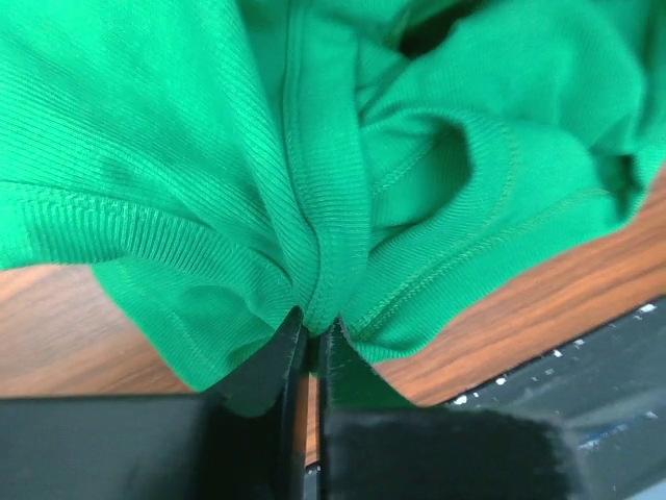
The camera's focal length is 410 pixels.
Query: Work out how far point <614, 367> is from the camera's viewpoint. Give it in inches.
Result: Estimated at 8.7 inches.
Query: the camera and point <452, 254> less than 4.4 inches apart?
Result: No.
Query: How far back from the lens is point <434, 365>, in inches?
Result: It's roughly 8.0 inches from the lens.
